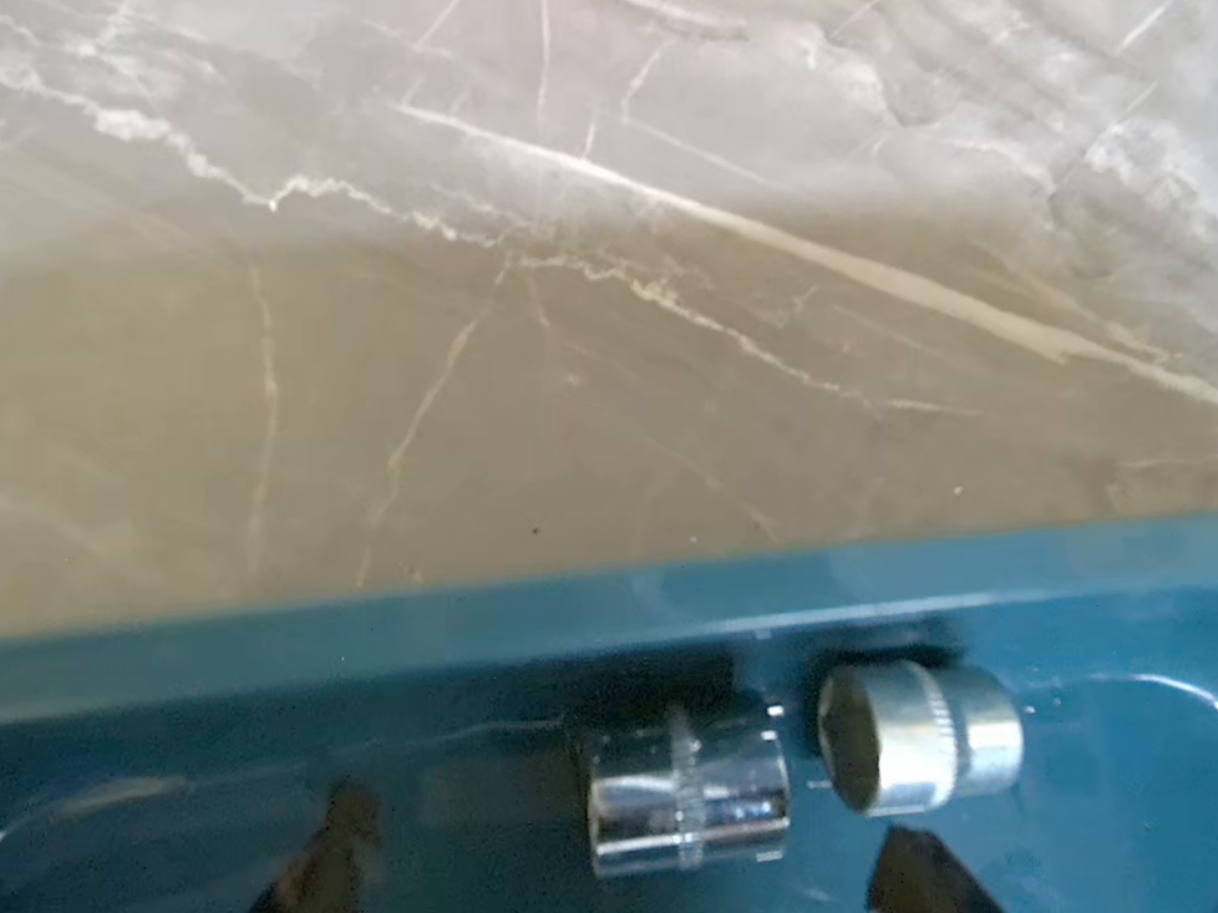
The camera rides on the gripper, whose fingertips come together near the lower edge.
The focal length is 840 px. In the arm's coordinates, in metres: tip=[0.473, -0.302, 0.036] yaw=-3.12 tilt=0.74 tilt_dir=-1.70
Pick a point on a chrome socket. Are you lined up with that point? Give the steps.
Chrome socket: at (683, 804)
Spot straight below the gripper: (603, 863)
Gap right in the picture ≈ 0.010 m
Gap up in the picture ≈ 0.006 m
Picture right, in the arm's axes = (cos(yaw), sin(yaw)) = (cos(-3.12), sin(-3.12)) = (-1.000, -0.022)
Picture up, in the arm's axes = (-sin(yaw), cos(yaw)) = (0.022, -1.000)
Move = gap right × picture right + gap up × picture up = 0.010 × (-1.000, -0.022) + 0.006 × (0.022, -1.000) = (-0.010, -0.006) m
New position = tip + move = (0.473, -0.302) + (-0.010, -0.006) = (0.463, -0.308) m
Length of the move = √((-0.010)² + (-0.006)²) = 0.012 m
Lined up (within 0.02 m)? 0.012 < 0.02, so yes
